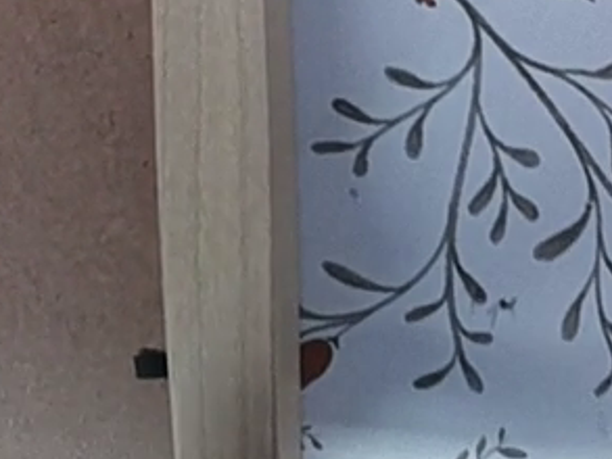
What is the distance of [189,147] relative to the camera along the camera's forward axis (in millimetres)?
111

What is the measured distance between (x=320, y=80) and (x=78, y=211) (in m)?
0.050

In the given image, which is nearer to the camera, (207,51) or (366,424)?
(207,51)

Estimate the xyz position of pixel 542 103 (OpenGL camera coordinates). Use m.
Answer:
(0.043, 0.023, -0.123)

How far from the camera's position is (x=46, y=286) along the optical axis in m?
0.127

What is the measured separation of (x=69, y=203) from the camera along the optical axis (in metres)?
0.125

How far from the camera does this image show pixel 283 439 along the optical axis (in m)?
0.121

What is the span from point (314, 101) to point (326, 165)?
0.040 ft

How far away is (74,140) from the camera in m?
0.124

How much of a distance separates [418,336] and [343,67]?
0.169 ft

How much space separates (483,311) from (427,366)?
15 millimetres

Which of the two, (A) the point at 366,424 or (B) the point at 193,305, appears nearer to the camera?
(B) the point at 193,305

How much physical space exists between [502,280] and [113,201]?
0.072 meters

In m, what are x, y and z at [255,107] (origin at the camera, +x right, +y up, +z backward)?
(-0.008, 0.019, -0.110)

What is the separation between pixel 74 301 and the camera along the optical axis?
0.127 m

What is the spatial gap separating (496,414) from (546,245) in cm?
3.4

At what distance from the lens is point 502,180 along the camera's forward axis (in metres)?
0.126

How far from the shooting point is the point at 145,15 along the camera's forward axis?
0.393 feet

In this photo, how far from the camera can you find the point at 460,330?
5.13 inches

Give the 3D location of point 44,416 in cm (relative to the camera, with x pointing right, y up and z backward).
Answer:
(-5.1, -3.7, -13.0)
